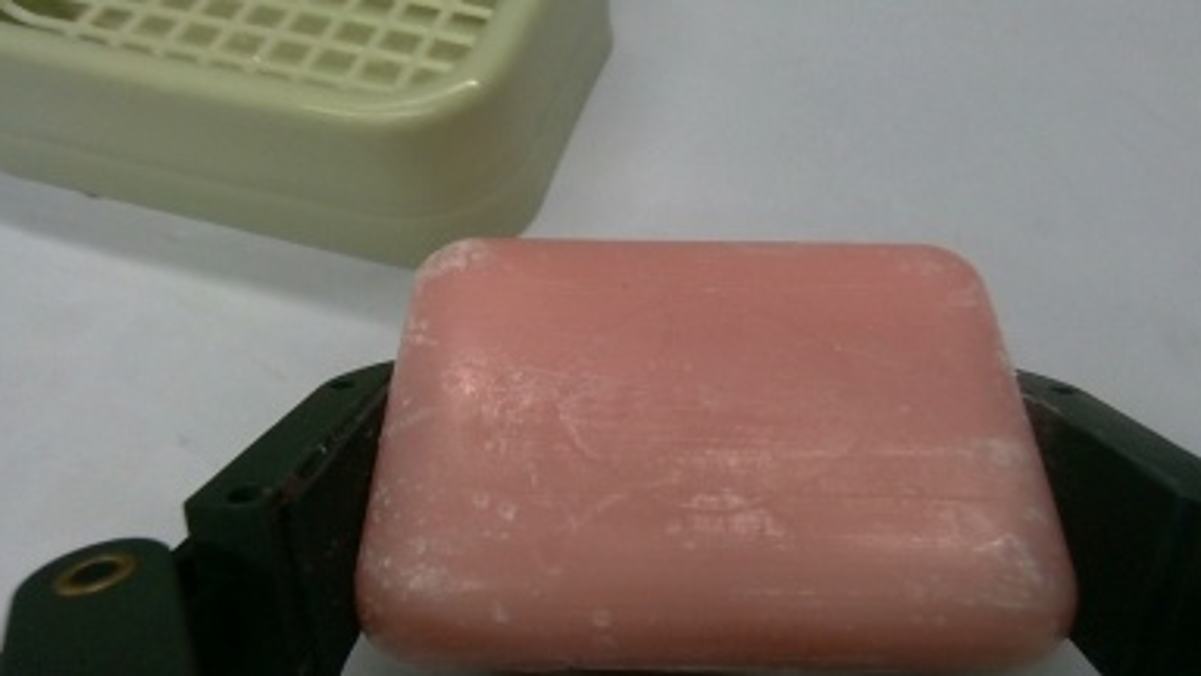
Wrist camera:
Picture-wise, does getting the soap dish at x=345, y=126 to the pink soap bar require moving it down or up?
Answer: Down
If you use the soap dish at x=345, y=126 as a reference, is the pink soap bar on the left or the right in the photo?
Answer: Right
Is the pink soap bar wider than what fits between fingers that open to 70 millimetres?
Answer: No
